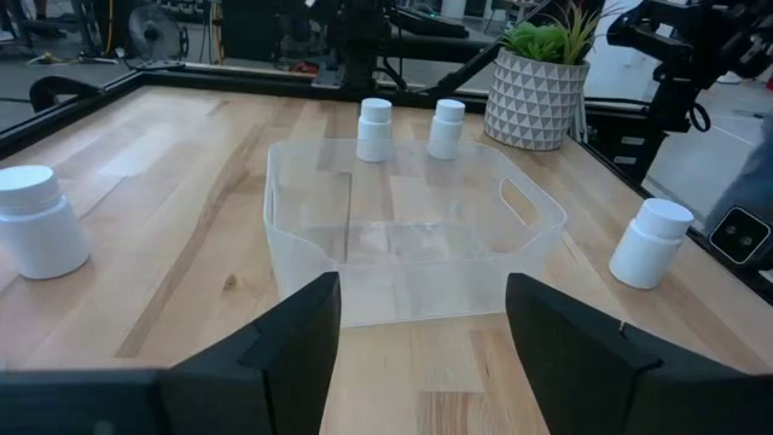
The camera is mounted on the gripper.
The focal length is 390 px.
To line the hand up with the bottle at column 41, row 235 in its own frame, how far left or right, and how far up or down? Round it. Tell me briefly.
Go 24 centimetres left and 4 centimetres down.
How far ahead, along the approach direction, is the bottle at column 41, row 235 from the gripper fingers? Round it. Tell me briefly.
Something like 14 centimetres.
